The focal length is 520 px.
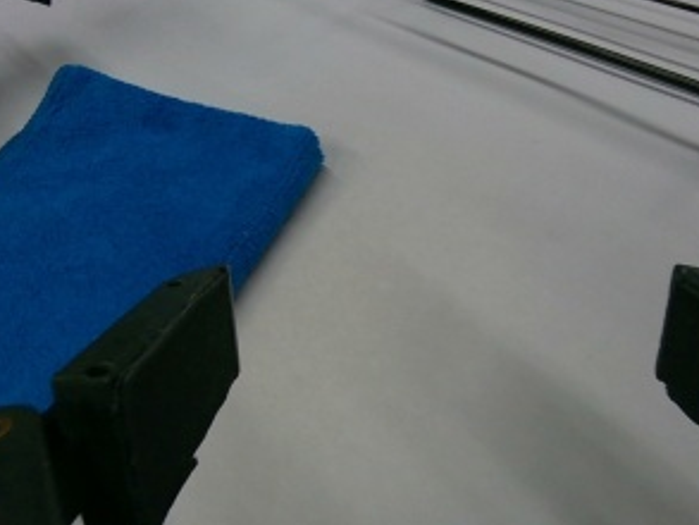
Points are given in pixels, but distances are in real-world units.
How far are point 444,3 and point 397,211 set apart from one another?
0.461ft

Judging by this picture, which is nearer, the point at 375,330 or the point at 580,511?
the point at 580,511

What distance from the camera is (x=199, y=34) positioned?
311mm

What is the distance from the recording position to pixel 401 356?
6.19 inches

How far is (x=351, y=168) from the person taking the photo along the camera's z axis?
21.1 centimetres

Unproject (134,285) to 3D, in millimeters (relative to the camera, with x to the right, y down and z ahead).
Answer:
(-73, 8, 185)

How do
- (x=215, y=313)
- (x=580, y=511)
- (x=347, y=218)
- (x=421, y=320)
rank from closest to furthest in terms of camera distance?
(x=215, y=313)
(x=580, y=511)
(x=421, y=320)
(x=347, y=218)

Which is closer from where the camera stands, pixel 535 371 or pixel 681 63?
pixel 535 371

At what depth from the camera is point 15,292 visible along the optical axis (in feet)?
0.643

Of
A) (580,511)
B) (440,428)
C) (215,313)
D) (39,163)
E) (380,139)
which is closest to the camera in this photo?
(215,313)

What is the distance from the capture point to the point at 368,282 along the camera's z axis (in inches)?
6.95

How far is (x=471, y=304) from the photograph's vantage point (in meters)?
0.161

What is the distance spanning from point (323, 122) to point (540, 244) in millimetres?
115

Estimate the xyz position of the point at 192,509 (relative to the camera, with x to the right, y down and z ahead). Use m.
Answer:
(-0.043, 0.068, 0.148)

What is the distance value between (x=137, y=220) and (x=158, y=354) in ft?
0.473

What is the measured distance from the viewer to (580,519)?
120 mm

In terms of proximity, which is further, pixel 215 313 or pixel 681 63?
pixel 681 63

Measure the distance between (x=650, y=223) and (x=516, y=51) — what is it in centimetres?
11.0

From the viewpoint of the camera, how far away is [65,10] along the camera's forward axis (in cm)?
38.1

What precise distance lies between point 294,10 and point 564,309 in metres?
0.238

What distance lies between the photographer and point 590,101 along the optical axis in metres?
0.198

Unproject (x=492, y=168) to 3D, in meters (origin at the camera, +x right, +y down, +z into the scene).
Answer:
(0.054, -0.036, 0.191)

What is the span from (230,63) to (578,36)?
0.177m
